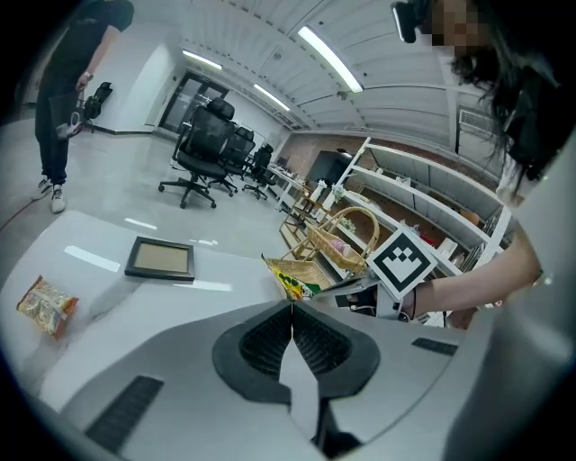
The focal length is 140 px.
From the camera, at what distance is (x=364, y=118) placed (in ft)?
7.459

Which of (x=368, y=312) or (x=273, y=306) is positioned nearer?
(x=273, y=306)

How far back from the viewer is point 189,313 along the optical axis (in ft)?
0.671

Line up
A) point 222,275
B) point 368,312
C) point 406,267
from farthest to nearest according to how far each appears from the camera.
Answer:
point 222,275
point 368,312
point 406,267

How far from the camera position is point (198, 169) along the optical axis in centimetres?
104.4

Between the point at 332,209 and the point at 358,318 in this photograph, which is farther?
the point at 332,209

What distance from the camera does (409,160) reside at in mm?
1273

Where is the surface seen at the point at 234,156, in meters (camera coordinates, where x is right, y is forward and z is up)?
(-0.992, 2.145, 1.382)

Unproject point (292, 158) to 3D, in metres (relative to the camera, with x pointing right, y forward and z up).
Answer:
(0.073, 4.376, 2.625)

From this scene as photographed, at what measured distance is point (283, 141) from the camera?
16.068 ft

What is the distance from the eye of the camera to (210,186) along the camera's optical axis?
188.3 centimetres

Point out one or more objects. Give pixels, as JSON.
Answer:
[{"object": "small orange snack packet", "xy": [42, 304]}]

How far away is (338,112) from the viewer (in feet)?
8.629

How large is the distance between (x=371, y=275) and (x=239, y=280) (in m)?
0.320

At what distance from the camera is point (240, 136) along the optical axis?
2.087 m

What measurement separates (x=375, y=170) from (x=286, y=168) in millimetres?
2841

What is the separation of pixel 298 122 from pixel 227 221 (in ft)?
14.898

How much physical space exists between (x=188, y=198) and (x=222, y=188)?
38.17 inches
